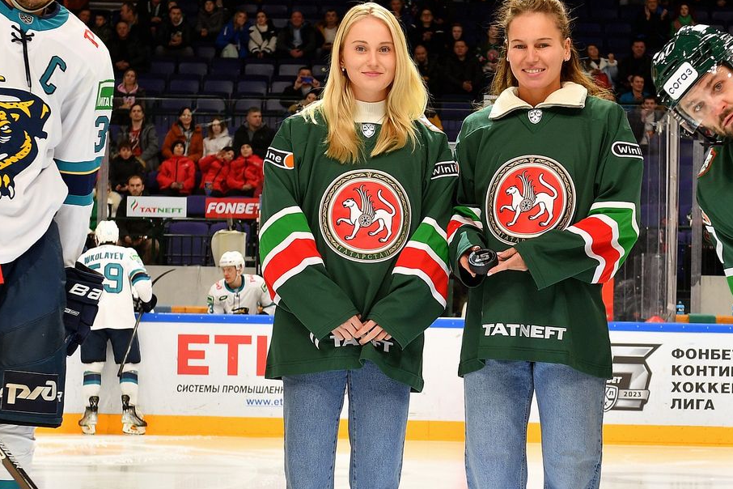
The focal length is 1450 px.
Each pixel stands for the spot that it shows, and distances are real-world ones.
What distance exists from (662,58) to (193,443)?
6735 mm

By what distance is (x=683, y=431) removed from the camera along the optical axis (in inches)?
387

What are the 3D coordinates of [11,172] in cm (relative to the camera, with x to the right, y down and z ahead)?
(-81, -16, 338)

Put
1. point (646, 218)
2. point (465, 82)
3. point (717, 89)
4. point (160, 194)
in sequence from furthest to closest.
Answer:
point (465, 82), point (160, 194), point (646, 218), point (717, 89)

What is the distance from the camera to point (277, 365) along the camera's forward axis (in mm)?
3397

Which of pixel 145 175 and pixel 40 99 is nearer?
pixel 40 99

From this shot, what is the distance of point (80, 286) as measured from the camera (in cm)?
364

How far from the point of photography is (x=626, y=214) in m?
3.34

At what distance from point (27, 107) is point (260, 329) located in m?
6.83

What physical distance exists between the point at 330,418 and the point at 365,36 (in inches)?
35.9

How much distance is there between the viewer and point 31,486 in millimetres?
3170

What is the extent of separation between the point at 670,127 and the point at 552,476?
6.28 m

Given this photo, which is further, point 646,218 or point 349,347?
point 646,218

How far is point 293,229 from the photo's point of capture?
3.39 metres

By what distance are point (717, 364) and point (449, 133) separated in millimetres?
3365

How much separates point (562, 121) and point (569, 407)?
0.67m

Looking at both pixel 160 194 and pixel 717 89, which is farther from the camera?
pixel 160 194

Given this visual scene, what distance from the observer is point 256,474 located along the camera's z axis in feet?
24.8

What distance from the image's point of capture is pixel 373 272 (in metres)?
3.40

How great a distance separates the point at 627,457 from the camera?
8890mm

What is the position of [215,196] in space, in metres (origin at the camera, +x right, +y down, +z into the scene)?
(-1.23, -0.39, 11.99)

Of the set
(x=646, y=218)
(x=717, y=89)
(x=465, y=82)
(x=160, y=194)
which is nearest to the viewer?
(x=717, y=89)

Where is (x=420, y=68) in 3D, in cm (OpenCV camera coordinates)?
(58, -188, 1560)
